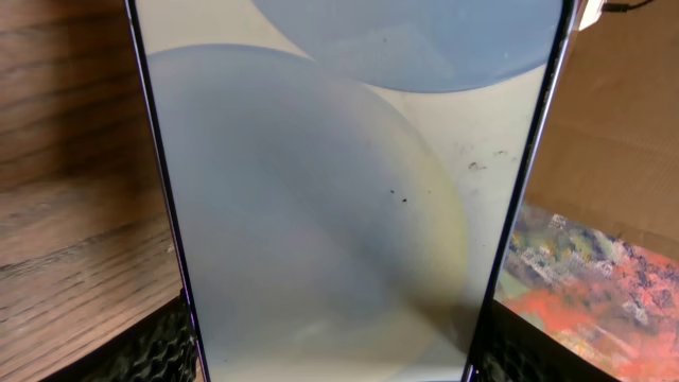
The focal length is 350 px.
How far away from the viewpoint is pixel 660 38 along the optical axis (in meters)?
0.621

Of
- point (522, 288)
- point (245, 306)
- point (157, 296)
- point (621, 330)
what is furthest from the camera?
point (522, 288)

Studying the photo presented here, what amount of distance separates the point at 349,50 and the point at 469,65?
2.2 cm

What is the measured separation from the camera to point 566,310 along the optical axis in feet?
3.106

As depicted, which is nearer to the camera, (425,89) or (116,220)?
(425,89)

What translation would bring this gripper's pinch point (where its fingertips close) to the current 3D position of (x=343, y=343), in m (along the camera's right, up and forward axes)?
(0.002, -0.006, -0.006)

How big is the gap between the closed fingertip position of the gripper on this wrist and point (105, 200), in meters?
0.083

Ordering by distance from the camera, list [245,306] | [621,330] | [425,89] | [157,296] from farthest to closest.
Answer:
1. [621,330]
2. [157,296]
3. [245,306]
4. [425,89]

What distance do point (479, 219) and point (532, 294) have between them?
3.649 feet

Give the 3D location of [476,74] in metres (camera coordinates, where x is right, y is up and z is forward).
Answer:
(0.025, 0.021, 0.063)

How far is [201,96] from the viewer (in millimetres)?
65

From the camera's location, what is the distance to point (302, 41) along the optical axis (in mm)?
61

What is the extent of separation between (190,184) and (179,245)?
16mm

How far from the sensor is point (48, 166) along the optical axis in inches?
3.74

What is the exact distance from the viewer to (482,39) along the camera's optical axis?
2.36 inches

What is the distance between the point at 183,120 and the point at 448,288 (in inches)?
2.69

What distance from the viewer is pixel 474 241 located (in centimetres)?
7.6

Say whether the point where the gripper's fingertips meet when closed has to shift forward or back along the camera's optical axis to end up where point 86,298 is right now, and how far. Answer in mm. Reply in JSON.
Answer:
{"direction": "forward", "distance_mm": 24}

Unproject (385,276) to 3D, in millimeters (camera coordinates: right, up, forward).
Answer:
(10, -20, 80)

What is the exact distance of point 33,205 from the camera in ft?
0.316

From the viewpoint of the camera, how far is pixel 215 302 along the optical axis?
8.4 cm

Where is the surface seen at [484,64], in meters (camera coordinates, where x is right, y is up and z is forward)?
(0.026, 0.023, 0.062)

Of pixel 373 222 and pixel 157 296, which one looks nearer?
pixel 373 222

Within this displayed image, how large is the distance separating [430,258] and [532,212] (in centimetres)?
96.3

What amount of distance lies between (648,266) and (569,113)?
1.323ft

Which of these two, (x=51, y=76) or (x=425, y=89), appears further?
(x=51, y=76)

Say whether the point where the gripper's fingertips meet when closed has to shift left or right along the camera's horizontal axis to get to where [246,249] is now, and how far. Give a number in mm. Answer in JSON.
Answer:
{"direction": "left", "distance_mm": 20}
